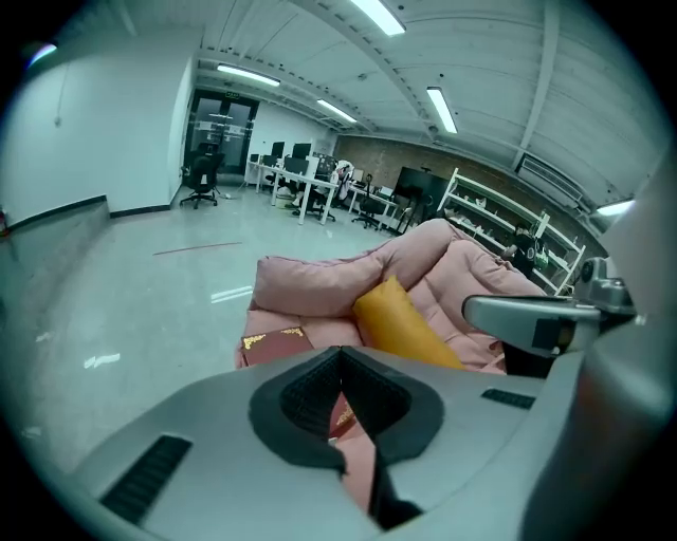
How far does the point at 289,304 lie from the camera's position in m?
0.46

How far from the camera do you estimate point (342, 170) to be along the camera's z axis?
110.83 inches

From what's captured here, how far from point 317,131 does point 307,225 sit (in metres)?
4.17

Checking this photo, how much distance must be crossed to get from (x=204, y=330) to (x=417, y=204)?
4.16m

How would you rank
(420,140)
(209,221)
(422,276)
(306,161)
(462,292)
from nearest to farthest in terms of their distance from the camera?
(462,292) → (422,276) → (209,221) → (306,161) → (420,140)

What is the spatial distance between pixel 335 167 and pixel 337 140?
3964 millimetres

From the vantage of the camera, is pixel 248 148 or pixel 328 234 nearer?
pixel 328 234

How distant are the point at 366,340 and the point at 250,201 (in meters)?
3.42

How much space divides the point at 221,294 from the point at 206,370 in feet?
1.79

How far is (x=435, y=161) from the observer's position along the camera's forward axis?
314.5 centimetres

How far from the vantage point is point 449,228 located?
52.1 centimetres

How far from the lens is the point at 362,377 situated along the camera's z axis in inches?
3.37

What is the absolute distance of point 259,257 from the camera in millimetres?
1470

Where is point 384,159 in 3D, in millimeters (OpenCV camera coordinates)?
(1369, -3261, 4046)

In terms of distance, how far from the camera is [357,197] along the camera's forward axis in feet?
14.95

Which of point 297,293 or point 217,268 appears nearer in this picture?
point 297,293

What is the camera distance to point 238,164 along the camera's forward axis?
3.54 meters

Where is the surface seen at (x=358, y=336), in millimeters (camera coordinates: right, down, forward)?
(66, 222, 501)

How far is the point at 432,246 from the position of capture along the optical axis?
0.51 meters

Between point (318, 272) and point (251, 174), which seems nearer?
point (318, 272)

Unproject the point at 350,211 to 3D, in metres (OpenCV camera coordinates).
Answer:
(0.379, -1.723, 4.580)

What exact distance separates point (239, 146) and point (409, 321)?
5.36m

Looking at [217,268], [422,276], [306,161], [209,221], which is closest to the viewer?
[422,276]
